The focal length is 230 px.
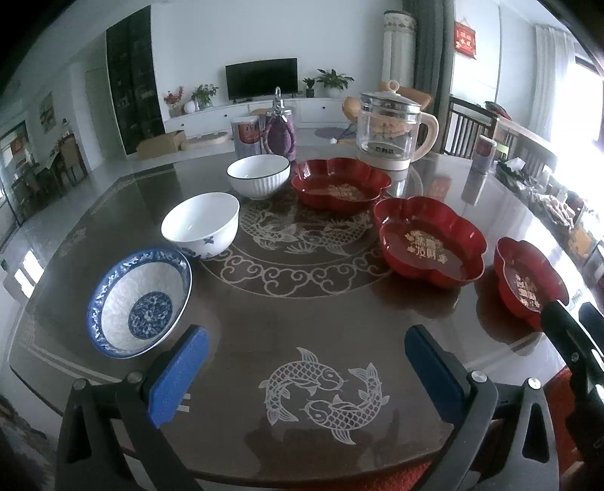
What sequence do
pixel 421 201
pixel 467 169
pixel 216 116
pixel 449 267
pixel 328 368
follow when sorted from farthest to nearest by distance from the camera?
pixel 216 116
pixel 467 169
pixel 421 201
pixel 449 267
pixel 328 368

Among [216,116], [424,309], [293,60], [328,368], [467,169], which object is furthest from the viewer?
[216,116]

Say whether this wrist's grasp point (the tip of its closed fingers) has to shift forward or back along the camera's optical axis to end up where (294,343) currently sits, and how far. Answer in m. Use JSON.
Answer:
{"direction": "forward", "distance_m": 0.093}

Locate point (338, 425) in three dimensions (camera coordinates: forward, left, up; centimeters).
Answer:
(16.4, -2.9, -14.5)

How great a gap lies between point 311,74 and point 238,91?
92.6 cm

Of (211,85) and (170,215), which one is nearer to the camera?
(170,215)

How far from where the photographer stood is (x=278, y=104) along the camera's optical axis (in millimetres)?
430

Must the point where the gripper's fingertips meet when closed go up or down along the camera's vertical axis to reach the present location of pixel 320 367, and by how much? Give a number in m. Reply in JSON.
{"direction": "down", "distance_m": 0.068}

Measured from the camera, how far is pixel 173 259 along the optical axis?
249 millimetres

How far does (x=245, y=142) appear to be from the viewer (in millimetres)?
469

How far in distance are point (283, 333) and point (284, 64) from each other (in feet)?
9.979

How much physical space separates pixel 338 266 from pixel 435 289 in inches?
5.23

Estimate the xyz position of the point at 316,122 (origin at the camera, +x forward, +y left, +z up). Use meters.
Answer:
(2.528, -0.140, 1.690)

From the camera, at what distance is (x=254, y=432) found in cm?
15.9

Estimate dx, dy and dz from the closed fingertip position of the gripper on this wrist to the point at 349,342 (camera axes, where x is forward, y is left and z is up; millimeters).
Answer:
(92, -45, -49)

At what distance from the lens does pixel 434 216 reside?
342 millimetres

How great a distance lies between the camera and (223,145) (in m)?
2.269

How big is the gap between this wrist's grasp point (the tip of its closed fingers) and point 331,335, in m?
0.111

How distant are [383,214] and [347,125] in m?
2.793

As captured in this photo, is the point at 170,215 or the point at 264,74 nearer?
the point at 170,215

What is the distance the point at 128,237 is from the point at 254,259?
280 millimetres

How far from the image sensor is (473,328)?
0.721ft

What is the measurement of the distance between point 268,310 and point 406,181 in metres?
0.420

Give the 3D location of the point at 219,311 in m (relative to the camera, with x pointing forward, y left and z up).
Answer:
(0.250, 0.099, -0.059)

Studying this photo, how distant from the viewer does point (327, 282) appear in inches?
10.95

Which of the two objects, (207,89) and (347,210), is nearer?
(347,210)

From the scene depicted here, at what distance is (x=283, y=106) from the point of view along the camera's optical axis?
43.8 centimetres
